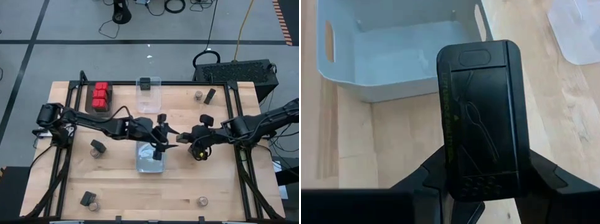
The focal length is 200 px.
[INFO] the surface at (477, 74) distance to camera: 2.8 in
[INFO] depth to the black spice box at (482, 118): 2.8 in
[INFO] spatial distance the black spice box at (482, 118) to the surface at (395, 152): 8.6 in
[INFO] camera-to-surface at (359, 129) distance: 10.9 in
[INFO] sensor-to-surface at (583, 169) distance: 10.3 in
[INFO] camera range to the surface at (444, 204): 2.5 in
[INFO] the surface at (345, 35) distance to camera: 11.5 in
